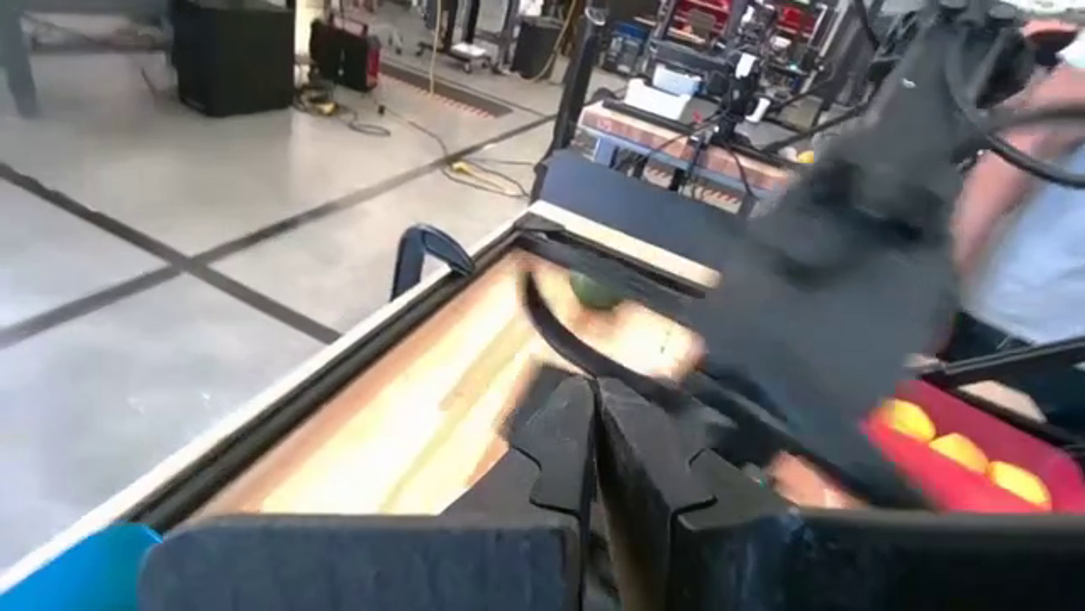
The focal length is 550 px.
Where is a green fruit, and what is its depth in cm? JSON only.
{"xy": [597, 296], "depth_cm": 64.6}
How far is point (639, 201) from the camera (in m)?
1.64
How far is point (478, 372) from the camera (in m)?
0.51
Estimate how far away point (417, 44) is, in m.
5.26
